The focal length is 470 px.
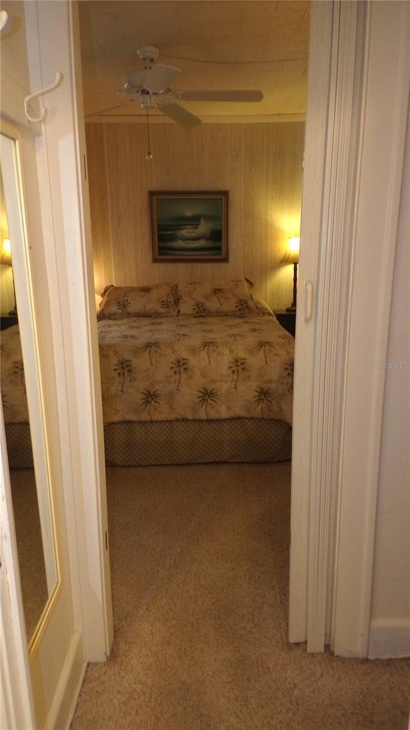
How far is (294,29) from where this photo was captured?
2.59 metres

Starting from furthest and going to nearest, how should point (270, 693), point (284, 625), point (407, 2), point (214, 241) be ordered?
1. point (214, 241)
2. point (284, 625)
3. point (270, 693)
4. point (407, 2)

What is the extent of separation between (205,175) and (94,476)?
12.8 ft

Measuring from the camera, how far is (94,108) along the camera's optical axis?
4035 mm

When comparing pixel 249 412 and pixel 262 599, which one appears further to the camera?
pixel 249 412

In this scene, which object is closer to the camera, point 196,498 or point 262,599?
point 262,599

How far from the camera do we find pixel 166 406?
276 cm

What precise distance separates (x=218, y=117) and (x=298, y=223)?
4.12 ft

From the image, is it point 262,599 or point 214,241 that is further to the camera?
point 214,241

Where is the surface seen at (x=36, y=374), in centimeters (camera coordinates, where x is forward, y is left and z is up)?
(125, 45, -2)

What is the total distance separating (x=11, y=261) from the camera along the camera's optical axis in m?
1.10

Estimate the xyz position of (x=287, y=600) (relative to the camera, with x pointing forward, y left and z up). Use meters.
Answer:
(1.80, -0.32, -0.91)

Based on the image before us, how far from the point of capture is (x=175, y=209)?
15.2 feet

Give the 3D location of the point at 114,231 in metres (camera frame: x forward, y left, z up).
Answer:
(4.69, 0.91, 1.34)

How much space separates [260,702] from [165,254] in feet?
13.1

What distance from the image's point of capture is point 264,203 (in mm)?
4656

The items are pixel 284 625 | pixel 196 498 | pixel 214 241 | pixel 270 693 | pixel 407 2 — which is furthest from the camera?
pixel 214 241

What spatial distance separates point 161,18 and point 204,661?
2.92 meters

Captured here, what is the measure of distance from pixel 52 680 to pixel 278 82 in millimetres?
3846

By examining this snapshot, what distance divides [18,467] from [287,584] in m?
1.24

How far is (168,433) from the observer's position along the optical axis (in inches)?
110

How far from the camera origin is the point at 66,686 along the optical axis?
134 cm

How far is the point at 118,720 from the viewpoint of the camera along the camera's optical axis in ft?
4.38
